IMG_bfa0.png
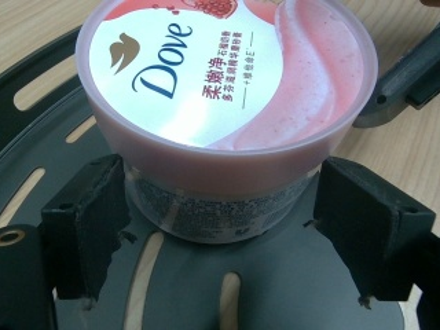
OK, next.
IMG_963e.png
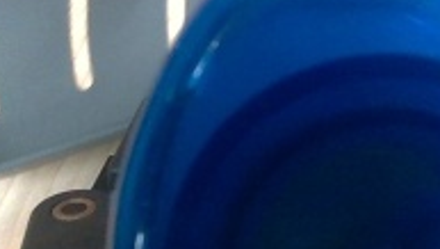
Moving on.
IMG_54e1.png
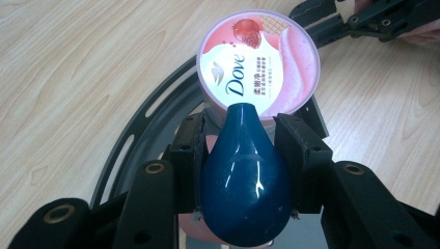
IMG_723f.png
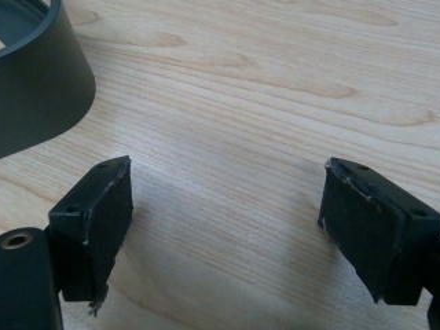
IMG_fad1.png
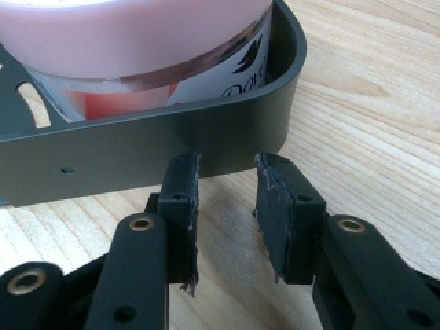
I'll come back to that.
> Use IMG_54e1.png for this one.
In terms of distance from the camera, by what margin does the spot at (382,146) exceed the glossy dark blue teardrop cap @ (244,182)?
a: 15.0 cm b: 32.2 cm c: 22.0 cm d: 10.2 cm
a
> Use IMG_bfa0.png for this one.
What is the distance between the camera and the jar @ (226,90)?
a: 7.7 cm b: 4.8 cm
a
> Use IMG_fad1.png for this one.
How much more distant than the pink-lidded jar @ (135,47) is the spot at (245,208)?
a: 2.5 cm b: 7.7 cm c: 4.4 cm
c
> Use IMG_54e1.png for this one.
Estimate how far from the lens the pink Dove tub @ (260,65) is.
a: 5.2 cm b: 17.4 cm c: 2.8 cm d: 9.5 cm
b
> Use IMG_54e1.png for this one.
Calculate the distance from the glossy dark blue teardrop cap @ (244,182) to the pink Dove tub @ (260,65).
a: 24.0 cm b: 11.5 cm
b
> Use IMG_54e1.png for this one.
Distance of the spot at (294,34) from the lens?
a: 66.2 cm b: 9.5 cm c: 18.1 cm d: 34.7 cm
c
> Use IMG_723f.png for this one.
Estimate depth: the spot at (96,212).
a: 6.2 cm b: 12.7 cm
a
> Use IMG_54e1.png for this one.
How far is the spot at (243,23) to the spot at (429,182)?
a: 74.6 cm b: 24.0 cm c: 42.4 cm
b
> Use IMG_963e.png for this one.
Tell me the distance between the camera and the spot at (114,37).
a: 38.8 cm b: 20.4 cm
b
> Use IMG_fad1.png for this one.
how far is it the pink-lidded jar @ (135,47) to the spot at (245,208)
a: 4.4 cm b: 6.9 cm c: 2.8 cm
b
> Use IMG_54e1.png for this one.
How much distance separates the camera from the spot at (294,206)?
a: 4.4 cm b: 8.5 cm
b
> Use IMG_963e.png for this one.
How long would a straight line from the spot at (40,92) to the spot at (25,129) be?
1.6 cm
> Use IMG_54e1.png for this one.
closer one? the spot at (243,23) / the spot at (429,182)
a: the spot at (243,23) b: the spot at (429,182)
a
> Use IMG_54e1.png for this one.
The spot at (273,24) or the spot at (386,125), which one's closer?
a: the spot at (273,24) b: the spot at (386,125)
a
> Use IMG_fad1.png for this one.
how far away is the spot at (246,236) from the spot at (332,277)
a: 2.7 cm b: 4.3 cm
b
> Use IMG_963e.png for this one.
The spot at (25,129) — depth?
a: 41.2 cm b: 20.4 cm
b
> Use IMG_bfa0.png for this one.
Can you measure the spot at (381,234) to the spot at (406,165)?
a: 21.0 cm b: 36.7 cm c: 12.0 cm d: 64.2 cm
c
